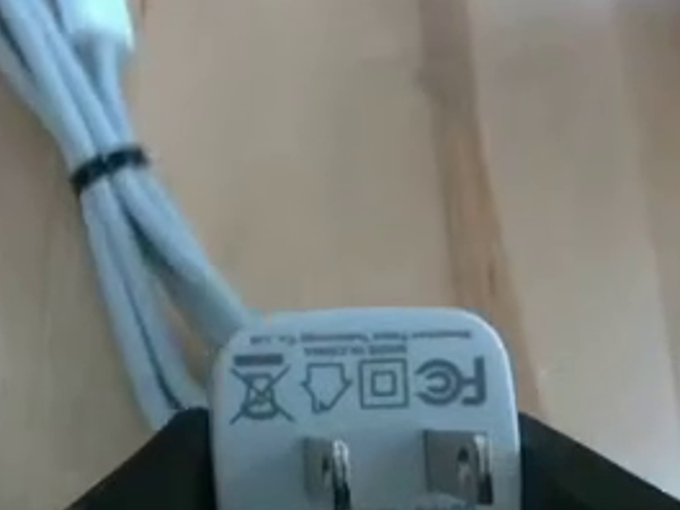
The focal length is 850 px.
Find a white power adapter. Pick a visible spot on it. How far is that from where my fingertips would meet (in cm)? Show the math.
Where the fingertips would meet: at (369, 458), depth ≈ 10.9 cm
White power adapter: at (361, 395), depth ≈ 8.8 cm
Ahead = object depth - fingertip depth = 8.8 - 10.9 = -2.1 cm
Right of the fingertips ≈ -0.3 cm
Down from the fingertips ≈ -1.0 cm
Total distance = √(ahead² + right² + down²) = √((-2.1)² + (-0.3)² + (-1.0)²) = 2.3 cm
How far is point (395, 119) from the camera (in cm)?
17.8
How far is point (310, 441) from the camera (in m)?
0.09
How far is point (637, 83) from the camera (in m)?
0.21
